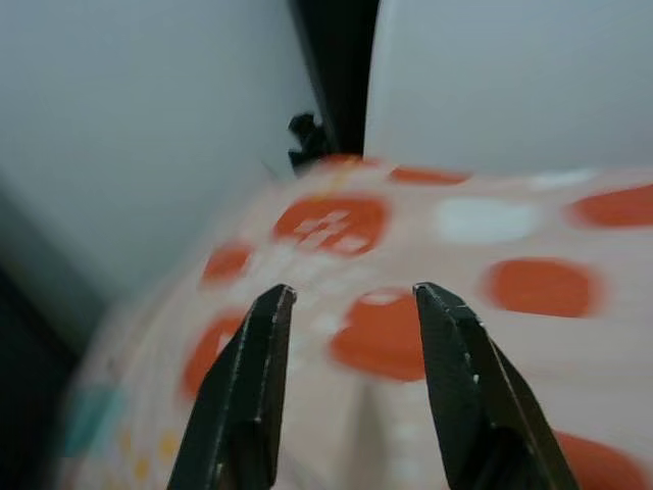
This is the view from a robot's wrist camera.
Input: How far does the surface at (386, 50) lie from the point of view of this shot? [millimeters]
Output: approx. 426 millimeters
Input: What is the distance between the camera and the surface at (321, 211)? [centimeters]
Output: approx. 33.2 centimeters
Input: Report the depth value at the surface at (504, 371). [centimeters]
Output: approx. 7.8 centimeters
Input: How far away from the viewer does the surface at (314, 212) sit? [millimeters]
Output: approx. 334 millimeters
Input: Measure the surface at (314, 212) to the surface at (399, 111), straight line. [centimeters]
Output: approx. 16.4 centimeters
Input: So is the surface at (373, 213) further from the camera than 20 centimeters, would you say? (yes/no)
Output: yes
